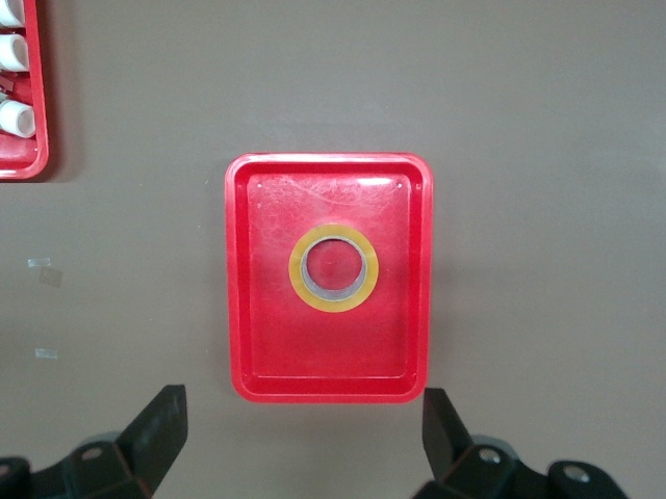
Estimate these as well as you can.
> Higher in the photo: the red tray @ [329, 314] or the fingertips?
the red tray @ [329, 314]
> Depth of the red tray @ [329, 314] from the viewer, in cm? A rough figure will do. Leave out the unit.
56
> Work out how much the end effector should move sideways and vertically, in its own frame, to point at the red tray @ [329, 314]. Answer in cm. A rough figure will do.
1 right / 7 down
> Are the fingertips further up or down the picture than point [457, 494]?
up
